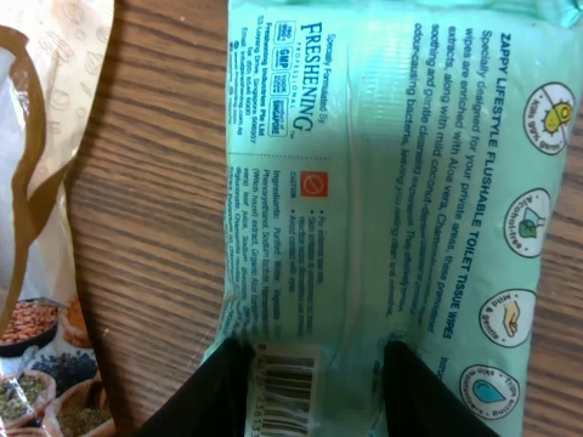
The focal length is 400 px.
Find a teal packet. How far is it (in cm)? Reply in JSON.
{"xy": [403, 101], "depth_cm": 7.2}
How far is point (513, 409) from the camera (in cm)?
8.2
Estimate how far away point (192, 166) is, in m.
0.115
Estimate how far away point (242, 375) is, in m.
0.087
